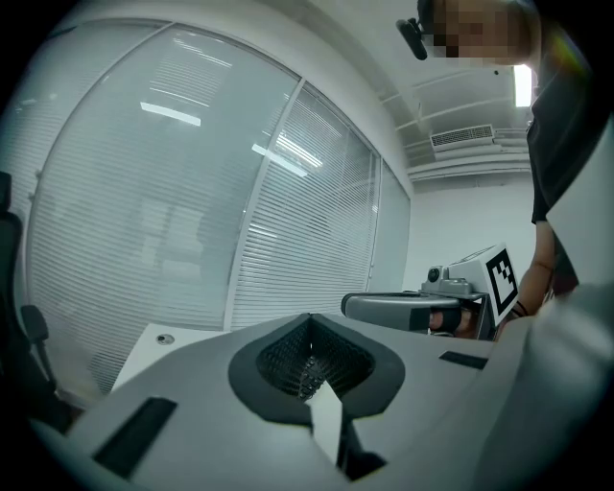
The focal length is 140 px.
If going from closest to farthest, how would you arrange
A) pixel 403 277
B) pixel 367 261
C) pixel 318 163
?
pixel 318 163 < pixel 367 261 < pixel 403 277

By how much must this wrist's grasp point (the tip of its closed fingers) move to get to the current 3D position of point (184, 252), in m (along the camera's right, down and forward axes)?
(-0.461, -0.026, 0.329)

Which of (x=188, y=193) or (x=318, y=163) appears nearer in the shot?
(x=188, y=193)

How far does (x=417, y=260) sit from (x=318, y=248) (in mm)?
1689

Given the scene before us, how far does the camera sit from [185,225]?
0.438m

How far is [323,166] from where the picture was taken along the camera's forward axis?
818mm

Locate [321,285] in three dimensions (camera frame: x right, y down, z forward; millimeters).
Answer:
(84, 240, 848)

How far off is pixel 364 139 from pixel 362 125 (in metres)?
0.152

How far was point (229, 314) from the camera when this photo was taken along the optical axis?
0.530m

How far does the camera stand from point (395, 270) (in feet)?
5.011

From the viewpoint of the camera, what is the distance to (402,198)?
162.5 cm

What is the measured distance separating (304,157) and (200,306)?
0.877 m

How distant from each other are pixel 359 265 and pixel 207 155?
112.6 centimetres

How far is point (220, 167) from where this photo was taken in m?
0.492

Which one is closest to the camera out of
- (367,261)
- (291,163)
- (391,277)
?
(291,163)

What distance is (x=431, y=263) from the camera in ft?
5.167

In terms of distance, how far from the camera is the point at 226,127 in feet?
1.571

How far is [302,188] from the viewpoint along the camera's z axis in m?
0.737

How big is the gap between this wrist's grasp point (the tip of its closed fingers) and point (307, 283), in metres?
0.692

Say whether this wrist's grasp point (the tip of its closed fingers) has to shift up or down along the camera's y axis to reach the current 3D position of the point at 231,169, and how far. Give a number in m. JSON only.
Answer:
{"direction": "up", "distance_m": 0.371}

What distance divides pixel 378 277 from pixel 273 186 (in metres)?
1.185

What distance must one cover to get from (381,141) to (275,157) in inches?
52.76

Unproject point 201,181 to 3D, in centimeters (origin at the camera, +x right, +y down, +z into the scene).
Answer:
(-40.7, -24.5, 45.8)

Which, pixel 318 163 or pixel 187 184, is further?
pixel 318 163

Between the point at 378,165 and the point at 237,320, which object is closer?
the point at 237,320

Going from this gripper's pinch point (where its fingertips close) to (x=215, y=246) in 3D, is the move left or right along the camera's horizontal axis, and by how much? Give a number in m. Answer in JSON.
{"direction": "left", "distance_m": 0.368}

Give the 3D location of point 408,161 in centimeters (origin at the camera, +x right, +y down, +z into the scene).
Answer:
(158.7, -132.9, 183.1)
